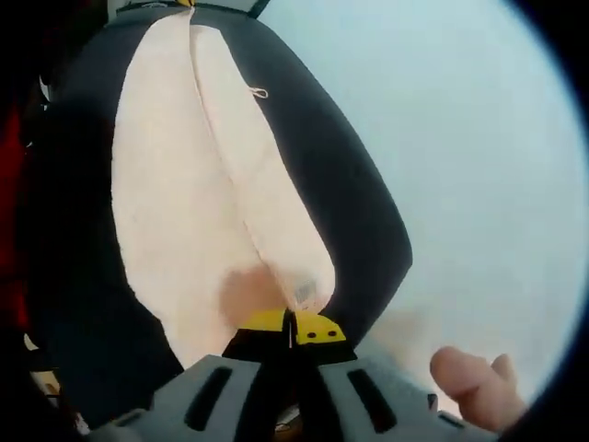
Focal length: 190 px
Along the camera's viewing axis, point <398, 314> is 0.477 m out.
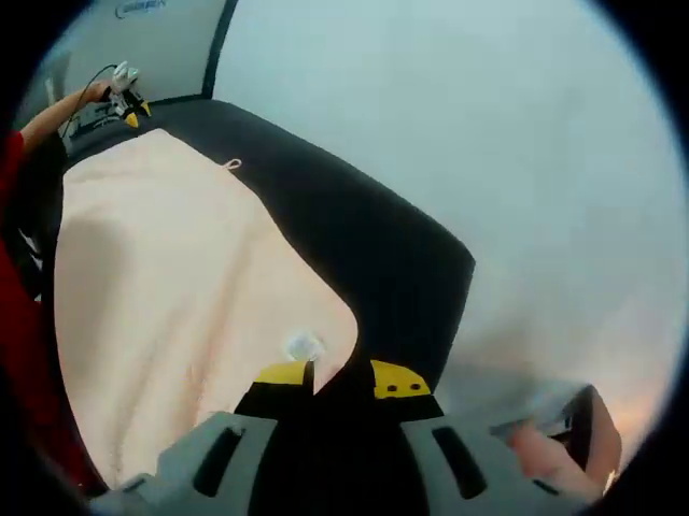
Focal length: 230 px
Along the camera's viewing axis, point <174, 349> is 0.140 m out.
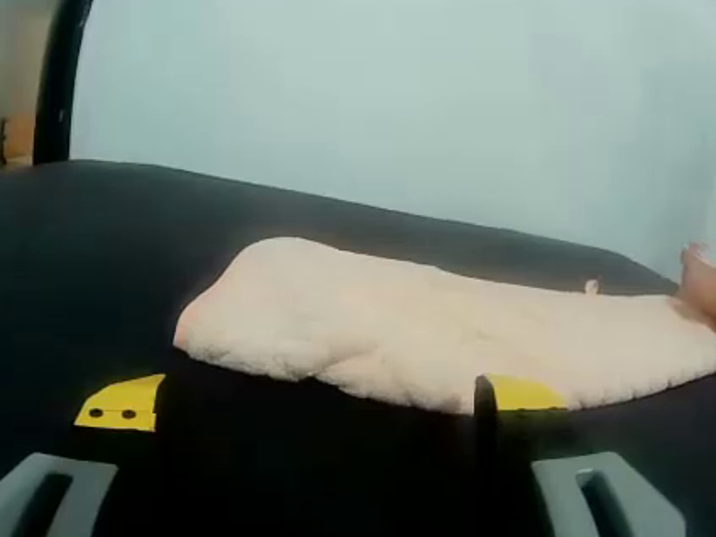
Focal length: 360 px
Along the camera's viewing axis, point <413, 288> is 0.183 m out.
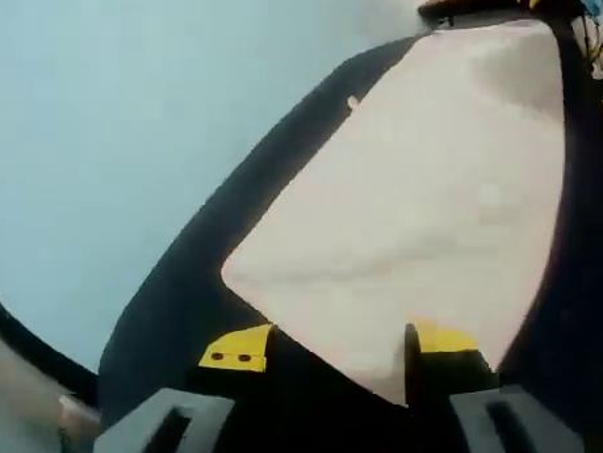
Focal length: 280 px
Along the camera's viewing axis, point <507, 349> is 0.113 m out.
